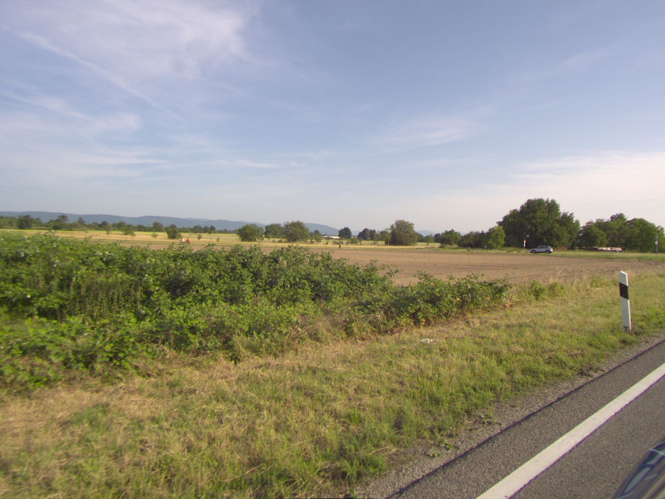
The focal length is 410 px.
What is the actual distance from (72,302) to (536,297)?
13.9 m

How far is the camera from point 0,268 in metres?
13.0

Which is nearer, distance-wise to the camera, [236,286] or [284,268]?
[236,286]

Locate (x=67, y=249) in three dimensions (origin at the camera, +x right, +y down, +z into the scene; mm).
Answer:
(-10229, -14, 15892)

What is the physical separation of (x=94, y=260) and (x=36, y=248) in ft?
5.78

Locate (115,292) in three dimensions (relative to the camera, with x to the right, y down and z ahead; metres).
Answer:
(-5.55, 1.05, 10.55)

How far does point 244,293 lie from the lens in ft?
35.7

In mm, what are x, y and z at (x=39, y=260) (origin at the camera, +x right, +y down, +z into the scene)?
(-9704, 365, 13656)

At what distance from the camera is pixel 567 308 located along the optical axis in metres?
9.76

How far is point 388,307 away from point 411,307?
1.88ft

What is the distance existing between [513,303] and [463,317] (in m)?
3.17

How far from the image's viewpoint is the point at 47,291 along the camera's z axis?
11.8 m

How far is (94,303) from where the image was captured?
33.3ft

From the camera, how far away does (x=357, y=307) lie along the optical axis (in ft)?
29.0

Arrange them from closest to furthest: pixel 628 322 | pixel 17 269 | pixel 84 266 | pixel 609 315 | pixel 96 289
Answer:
pixel 628 322, pixel 609 315, pixel 96 289, pixel 84 266, pixel 17 269

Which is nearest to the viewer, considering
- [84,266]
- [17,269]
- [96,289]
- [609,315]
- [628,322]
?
[628,322]

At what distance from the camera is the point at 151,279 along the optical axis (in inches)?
436

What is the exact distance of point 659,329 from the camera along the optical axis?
7648mm

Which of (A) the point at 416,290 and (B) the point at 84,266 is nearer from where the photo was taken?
(A) the point at 416,290

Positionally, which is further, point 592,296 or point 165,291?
point 592,296

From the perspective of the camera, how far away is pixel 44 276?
12.7 m

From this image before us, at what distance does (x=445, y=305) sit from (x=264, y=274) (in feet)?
17.6

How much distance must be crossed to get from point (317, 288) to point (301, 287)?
2.89 ft
